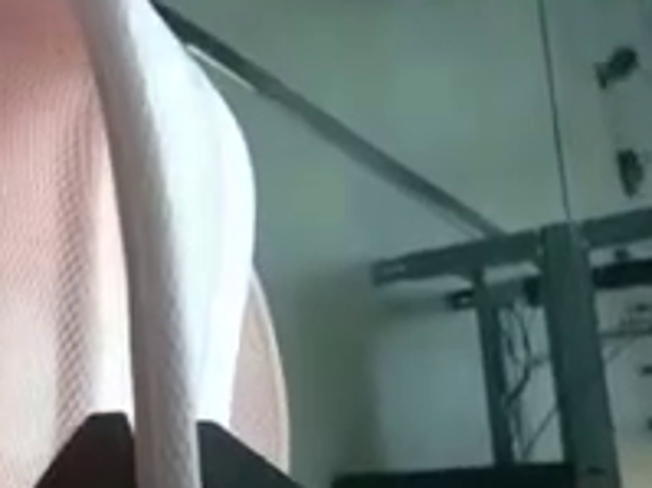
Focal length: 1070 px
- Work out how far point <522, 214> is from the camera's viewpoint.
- ~451 centimetres
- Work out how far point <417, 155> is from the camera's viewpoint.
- ~364 centimetres
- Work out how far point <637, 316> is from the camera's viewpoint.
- ~308 centimetres
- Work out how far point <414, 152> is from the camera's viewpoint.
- ~364 centimetres
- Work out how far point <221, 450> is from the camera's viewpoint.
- ~9 centimetres
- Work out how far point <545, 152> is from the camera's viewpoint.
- ~501 centimetres
